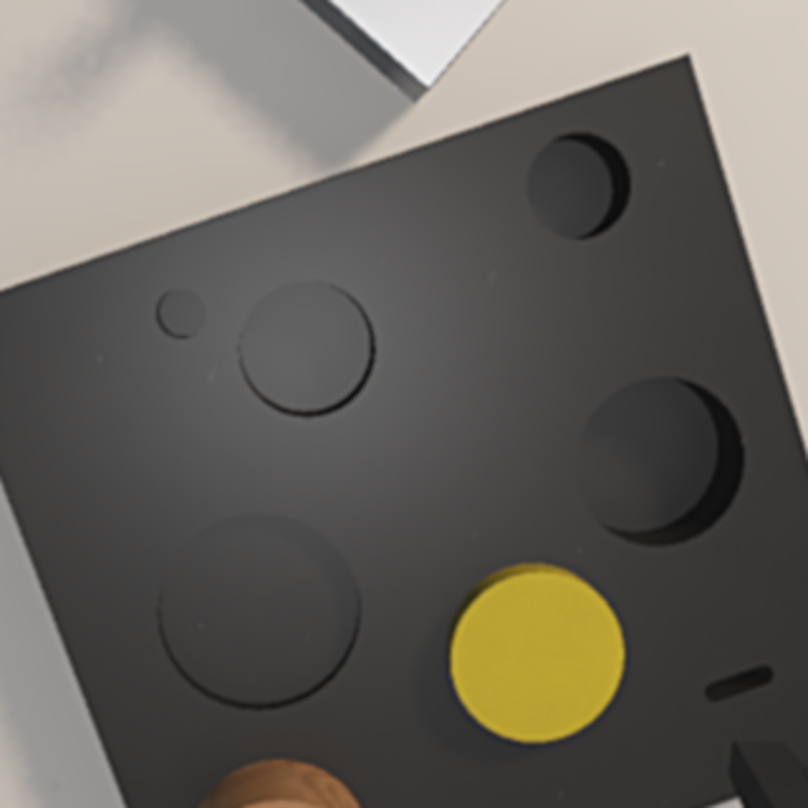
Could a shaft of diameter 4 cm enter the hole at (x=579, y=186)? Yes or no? no
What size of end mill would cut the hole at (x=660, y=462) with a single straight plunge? 4 cm
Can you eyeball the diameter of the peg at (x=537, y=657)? 4 cm
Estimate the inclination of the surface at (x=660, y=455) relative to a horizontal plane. 0 degrees
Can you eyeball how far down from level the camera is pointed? 81 degrees
